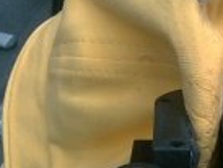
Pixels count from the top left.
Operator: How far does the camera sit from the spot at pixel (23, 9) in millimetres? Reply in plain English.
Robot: I'd say 1798mm.
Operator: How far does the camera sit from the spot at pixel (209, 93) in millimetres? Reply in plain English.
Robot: I'd say 89mm.
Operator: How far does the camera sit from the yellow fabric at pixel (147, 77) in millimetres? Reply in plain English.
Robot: I'd say 130mm.
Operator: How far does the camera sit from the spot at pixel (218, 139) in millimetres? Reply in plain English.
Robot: I'd say 90mm.
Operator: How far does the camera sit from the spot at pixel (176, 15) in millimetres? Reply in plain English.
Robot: I'd say 95mm.
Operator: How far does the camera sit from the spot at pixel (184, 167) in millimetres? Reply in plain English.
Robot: I'd say 78mm.
